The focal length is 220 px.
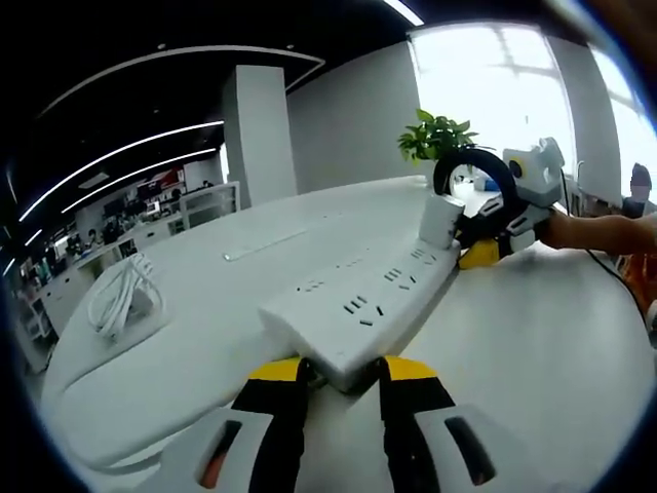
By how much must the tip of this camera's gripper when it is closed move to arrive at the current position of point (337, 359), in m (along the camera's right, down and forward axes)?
(0.002, -0.003, -0.027)

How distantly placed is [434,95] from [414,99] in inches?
9.82

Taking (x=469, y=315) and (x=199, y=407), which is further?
(x=469, y=315)

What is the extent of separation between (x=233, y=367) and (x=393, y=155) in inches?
103.77

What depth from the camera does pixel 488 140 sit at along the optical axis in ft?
5.159

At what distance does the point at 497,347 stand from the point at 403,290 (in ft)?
0.272

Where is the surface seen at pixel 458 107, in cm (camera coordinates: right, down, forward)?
(126.1, -161.1, 161.5)

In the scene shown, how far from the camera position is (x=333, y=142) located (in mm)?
2771

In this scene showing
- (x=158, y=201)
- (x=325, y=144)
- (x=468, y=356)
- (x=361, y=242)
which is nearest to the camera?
(x=468, y=356)

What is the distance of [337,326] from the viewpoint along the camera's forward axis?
0.115m

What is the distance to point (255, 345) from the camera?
0.484 feet

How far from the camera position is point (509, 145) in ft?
4.679

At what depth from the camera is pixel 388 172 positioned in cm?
243.3

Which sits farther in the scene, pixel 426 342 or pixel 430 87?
pixel 430 87

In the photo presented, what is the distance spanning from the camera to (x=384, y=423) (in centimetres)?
8.1

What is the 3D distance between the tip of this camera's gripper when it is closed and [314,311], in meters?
0.023

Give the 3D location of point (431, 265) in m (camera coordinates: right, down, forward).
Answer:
(0.078, 0.005, 0.172)

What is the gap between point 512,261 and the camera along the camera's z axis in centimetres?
21.4

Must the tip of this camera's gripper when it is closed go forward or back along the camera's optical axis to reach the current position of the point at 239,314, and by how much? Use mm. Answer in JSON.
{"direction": "forward", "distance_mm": 61}

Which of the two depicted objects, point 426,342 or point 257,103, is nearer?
point 426,342

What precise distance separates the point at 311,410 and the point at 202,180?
5565 millimetres

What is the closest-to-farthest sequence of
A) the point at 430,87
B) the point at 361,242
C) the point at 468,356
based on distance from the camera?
the point at 468,356 < the point at 361,242 < the point at 430,87

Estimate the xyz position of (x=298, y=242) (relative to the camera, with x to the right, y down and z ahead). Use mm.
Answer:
(-67, -28, 353)

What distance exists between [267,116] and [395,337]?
3.099m

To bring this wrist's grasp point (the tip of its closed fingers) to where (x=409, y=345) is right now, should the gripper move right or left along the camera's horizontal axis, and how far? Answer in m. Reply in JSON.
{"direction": "right", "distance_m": 0.049}

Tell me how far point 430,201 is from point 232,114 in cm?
306.8

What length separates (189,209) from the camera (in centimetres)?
114.1
